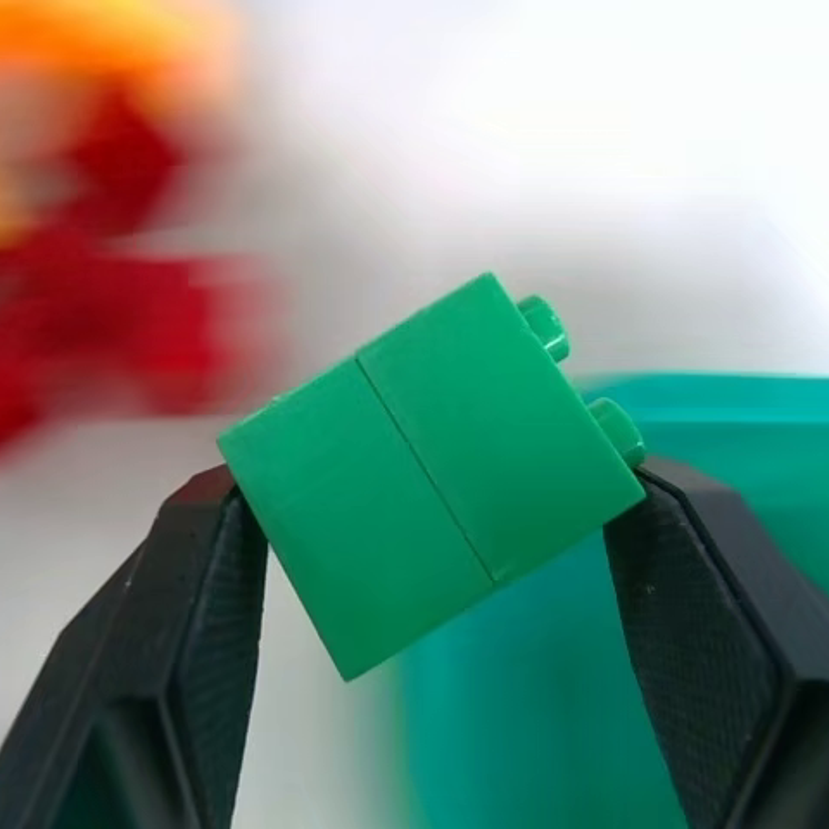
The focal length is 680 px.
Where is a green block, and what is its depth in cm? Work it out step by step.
Position in the image: (522, 461)
Edges: (438, 302), (585, 538)
Span in the image = sqrt((585 - 438)^2 + (538 - 302)^2) = 278 px
Actual span ≈ 3.3 cm
Distance = focal length * actual span / span in the image = 680 * 3.3 / 278 = 8.1 cm
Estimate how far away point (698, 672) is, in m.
0.068
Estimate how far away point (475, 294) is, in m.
0.085
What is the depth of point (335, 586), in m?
0.081
